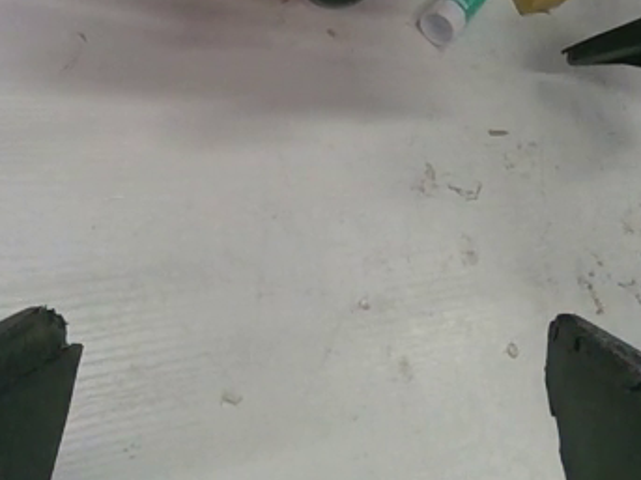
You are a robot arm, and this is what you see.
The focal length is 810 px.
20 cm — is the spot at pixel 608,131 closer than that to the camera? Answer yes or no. No
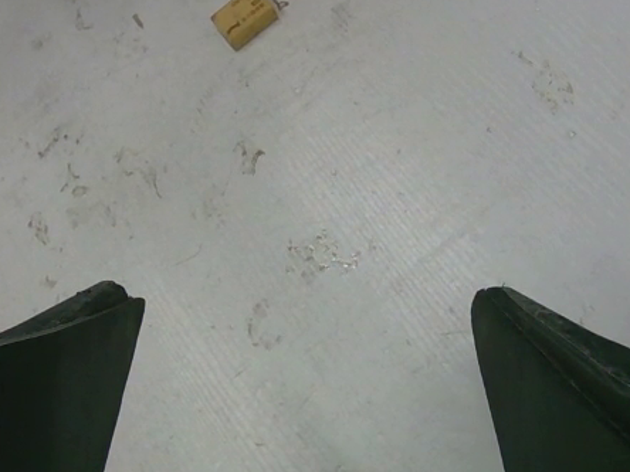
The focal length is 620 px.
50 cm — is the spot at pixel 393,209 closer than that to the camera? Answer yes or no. Yes
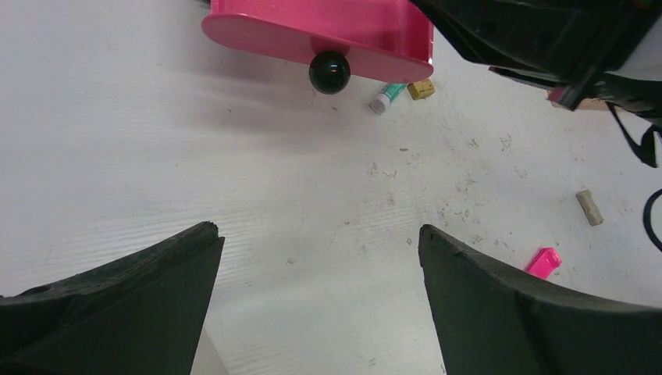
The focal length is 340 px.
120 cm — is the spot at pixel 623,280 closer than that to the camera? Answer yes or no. Yes
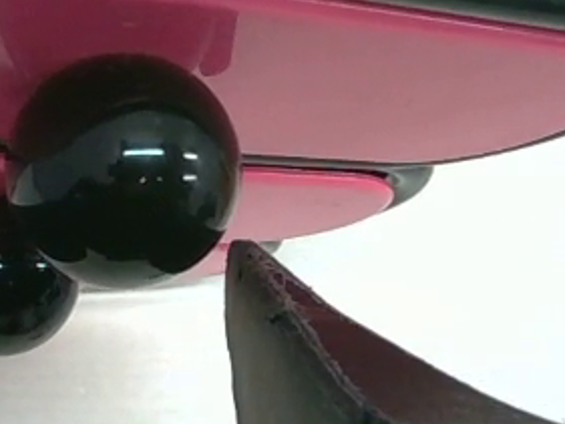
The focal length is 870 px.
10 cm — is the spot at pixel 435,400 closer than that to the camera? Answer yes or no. Yes
